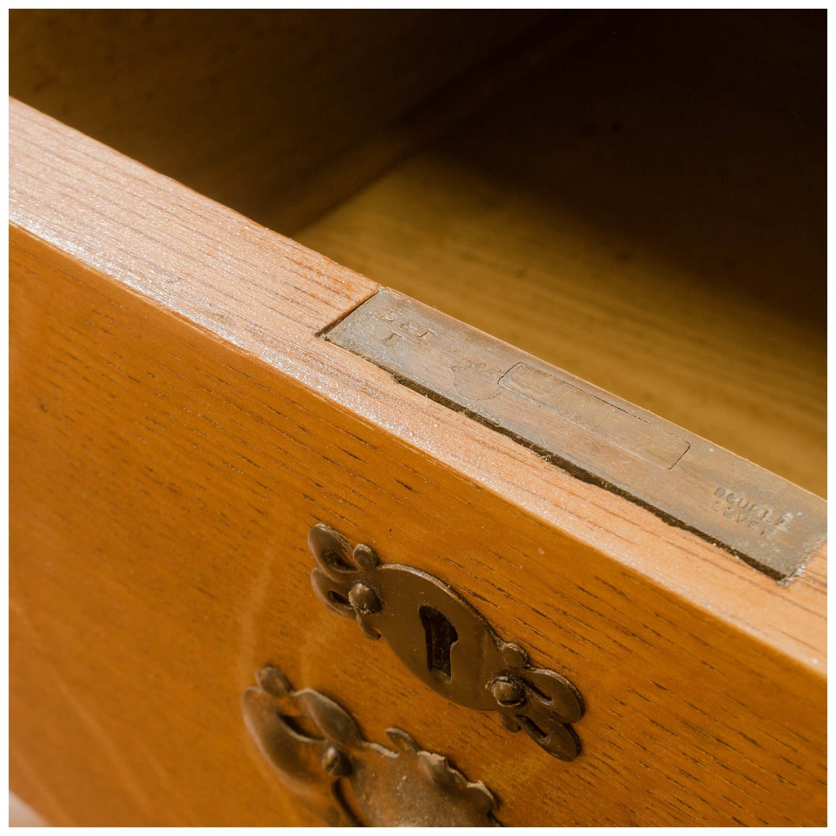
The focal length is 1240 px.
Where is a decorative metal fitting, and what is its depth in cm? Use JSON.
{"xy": [445, 640], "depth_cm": 17.1}
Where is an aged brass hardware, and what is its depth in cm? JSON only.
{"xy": [589, 434], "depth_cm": 15.5}
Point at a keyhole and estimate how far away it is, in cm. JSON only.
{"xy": [438, 641], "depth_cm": 17.1}
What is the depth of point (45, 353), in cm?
19.0
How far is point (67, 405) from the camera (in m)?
0.194
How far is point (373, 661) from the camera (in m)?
0.184
